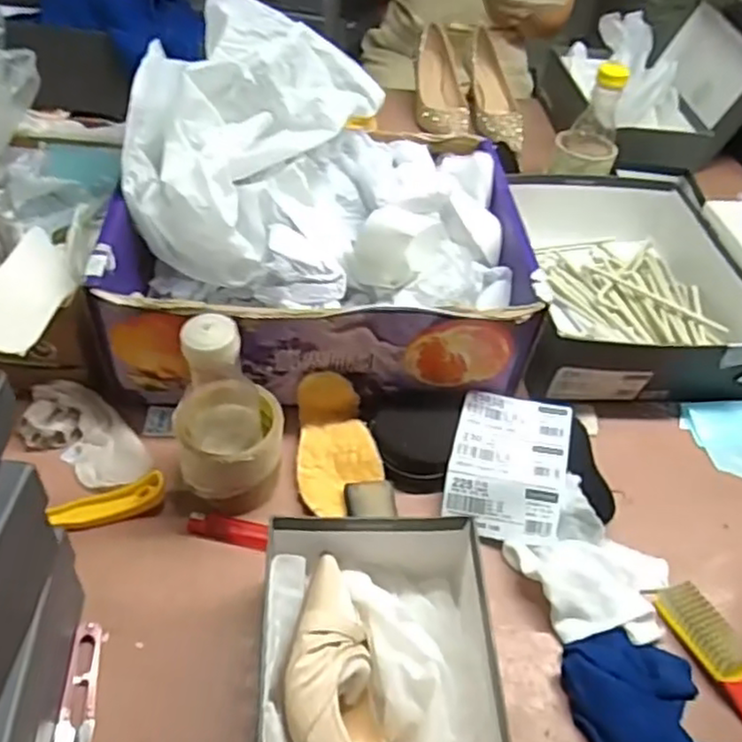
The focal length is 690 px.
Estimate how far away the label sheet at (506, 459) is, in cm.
64.0
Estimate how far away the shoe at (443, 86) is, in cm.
113.3
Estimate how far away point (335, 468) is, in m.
0.624
